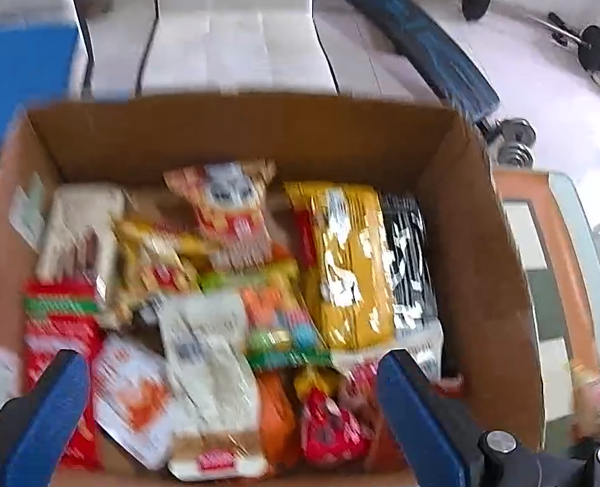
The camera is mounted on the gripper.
Give me the range from the camera to the surface at <87, 135>. Use millimeters. Leave out the unit.
Answer:
276
Can you tell how far the surface at <498, 184> is from the camera in millimeters? Leave out the unit.
Answer:
408
At what distance from the camera does the surface at <8, 328> appear in millimeters? Leave out the unit.
Answer:
224
